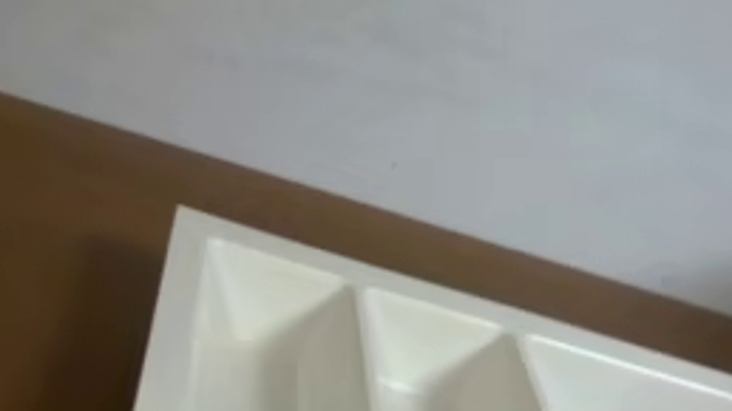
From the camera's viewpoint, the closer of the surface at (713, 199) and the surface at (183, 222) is the surface at (183, 222).
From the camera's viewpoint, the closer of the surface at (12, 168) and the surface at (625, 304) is the surface at (12, 168).
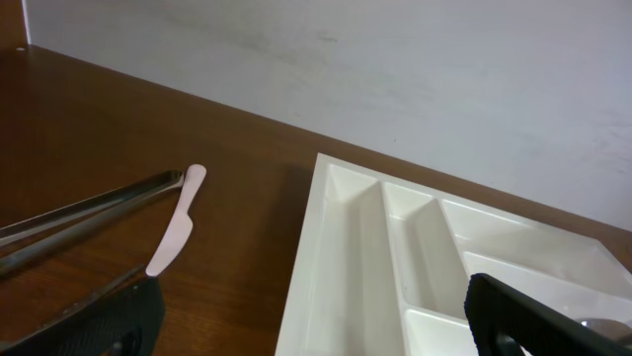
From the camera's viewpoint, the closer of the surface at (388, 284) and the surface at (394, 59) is the surface at (388, 284).
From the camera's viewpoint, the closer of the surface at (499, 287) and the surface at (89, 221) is the surface at (499, 287).
